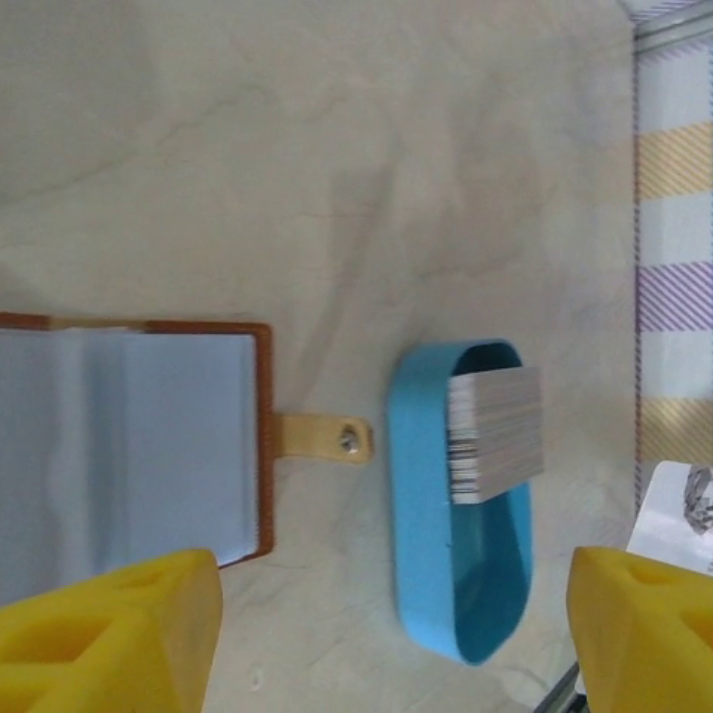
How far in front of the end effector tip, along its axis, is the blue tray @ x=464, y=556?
Around 22.4 cm to go.
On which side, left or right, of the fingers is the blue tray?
Should be right.
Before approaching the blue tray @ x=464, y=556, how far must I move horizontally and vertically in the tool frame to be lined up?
Move the gripper 5.1 cm to the right and 21.7 cm down.
